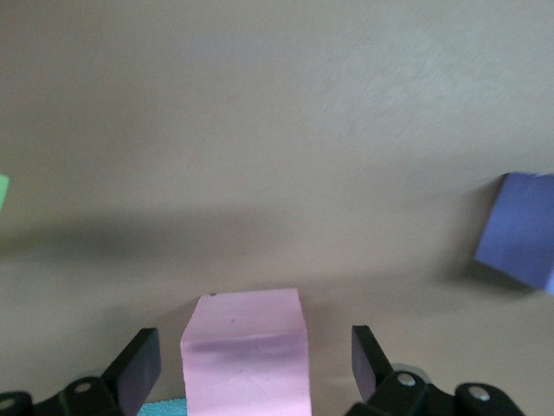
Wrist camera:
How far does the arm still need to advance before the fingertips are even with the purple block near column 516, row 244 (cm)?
Roughly 2.2cm.
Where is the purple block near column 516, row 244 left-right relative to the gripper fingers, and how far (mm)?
141mm to the right to line up with the purple block near column 516, row 244.
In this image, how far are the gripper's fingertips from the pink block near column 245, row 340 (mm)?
11mm, roughly.
